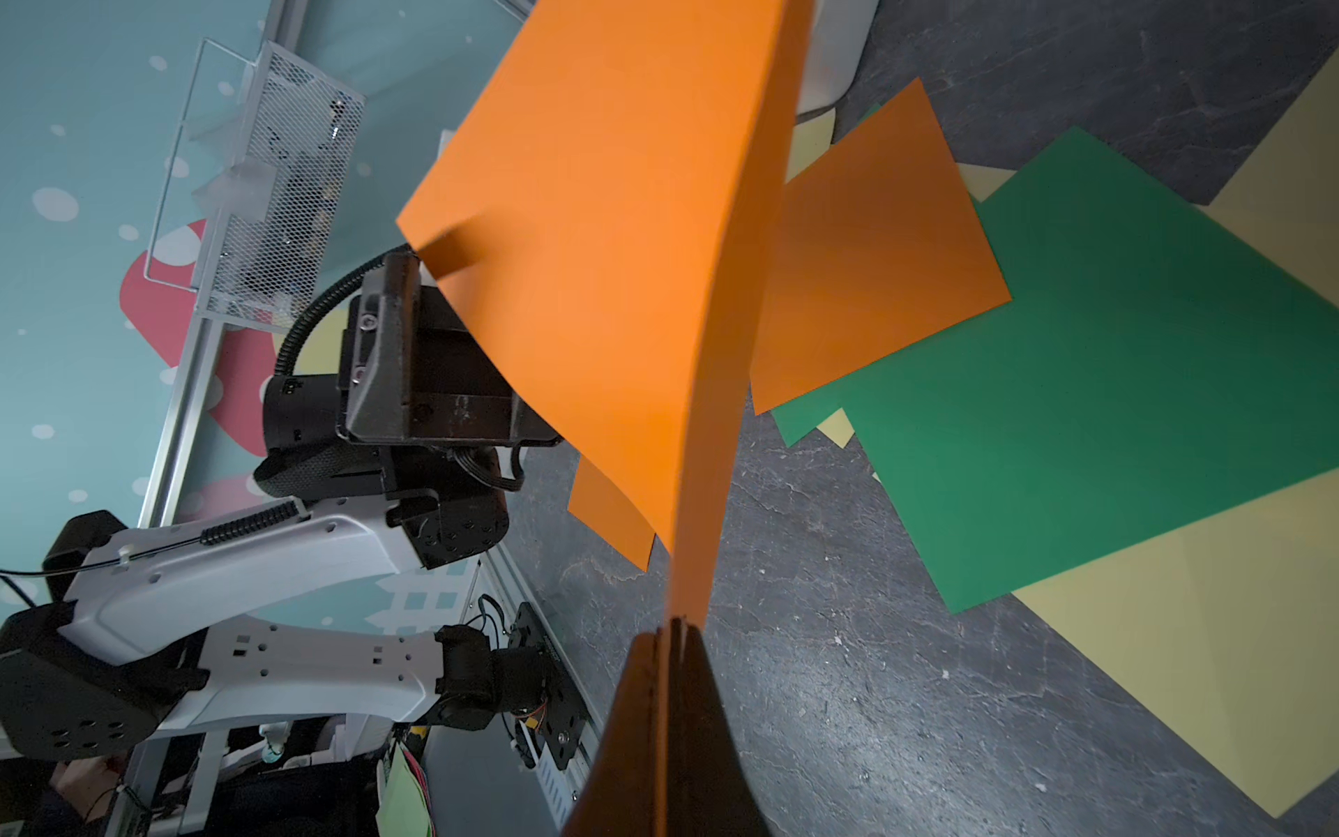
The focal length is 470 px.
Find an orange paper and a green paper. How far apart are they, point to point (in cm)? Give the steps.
Orange paper: pixel (602, 518), depth ≈ 55.6 cm
Green paper: pixel (1127, 402), depth ≈ 22.6 cm
Gap across the image ≈ 32.0 cm
Depth gap = 55.6 - 22.6 = 33.0 cm
Total distance = √(gap across the image² + depth gap²) = √(32.0² + 33.0²) = 46.0 cm
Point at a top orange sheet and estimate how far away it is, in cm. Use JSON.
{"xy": [886, 268], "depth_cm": 33.8}
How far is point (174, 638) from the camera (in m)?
0.302
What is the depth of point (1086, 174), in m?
0.258
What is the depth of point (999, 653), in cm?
24.4
